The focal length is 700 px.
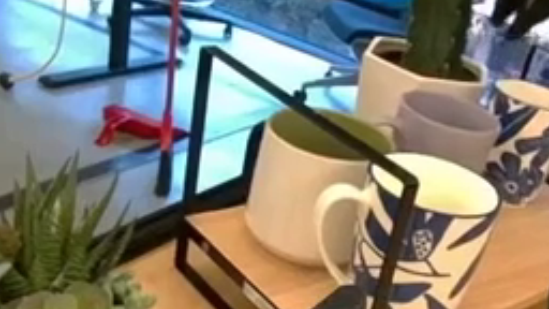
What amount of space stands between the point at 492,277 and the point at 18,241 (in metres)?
0.342

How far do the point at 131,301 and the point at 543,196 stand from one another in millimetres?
474

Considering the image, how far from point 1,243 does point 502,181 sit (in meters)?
0.457

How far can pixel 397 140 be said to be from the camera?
22.07 inches

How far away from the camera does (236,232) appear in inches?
20.97

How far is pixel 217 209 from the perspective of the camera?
1.992 feet

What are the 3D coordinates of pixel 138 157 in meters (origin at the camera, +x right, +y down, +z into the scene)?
(-0.464, 0.015, 2.553)

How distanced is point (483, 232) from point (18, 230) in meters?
0.256

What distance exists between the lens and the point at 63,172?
0.418m

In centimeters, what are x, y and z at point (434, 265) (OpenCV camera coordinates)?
(9.3, 6.5, 39.5)

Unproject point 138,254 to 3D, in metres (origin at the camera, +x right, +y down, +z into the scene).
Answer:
(-0.104, 0.079, 0.569)

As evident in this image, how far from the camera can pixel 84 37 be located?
351.3 cm

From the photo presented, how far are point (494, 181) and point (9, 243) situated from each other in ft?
1.466

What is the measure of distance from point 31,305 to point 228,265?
16.2 cm

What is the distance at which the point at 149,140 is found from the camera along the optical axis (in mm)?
2694

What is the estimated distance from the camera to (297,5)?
3618 mm

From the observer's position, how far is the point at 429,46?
0.698 meters

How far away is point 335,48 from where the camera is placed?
358.4cm
